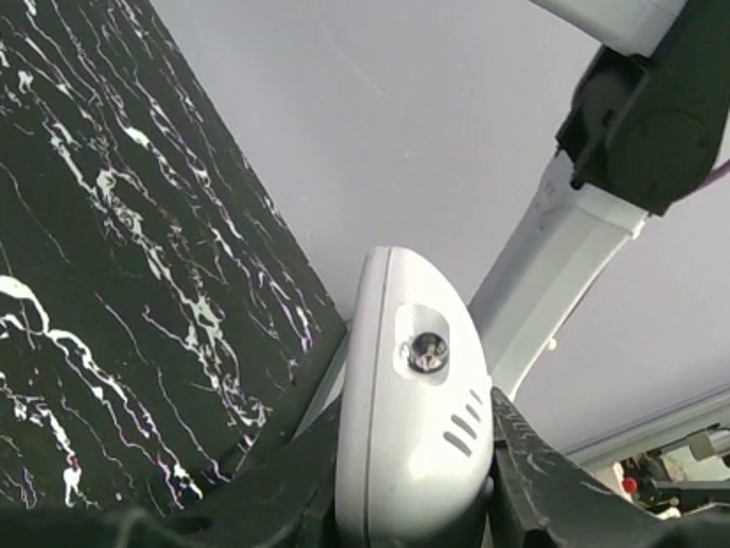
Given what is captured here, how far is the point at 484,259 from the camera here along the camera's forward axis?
2.636 ft

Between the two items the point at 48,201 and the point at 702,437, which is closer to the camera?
the point at 48,201

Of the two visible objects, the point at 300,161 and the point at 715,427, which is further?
the point at 715,427

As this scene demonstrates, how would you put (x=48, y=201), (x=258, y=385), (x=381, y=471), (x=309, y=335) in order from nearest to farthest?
1. (x=381, y=471)
2. (x=48, y=201)
3. (x=258, y=385)
4. (x=309, y=335)

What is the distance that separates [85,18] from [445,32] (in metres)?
0.348

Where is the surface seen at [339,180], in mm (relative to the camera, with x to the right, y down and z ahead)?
(-28, -106, 802)

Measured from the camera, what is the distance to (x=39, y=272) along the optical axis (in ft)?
1.313

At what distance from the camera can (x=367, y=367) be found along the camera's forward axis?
3.44 inches

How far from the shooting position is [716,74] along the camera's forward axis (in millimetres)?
349

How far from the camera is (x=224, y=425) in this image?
1.590 ft

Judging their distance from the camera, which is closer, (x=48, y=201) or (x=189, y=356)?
(x=48, y=201)

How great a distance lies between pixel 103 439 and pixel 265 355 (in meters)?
0.213

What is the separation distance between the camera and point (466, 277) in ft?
2.672

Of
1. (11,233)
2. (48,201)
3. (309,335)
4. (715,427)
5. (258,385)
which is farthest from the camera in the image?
(715,427)

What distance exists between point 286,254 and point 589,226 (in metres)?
0.374

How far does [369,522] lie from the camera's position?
3.18 inches

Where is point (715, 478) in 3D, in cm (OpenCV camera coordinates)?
(72.6, 42.5, 133.9)

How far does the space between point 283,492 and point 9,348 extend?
31.6cm

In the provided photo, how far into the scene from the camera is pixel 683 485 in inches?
53.09

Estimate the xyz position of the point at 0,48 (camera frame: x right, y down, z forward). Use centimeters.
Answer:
(-23.0, -14.3, 46.6)

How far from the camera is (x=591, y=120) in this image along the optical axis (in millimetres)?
401

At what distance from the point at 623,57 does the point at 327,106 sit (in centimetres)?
43.6

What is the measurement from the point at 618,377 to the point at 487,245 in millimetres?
236
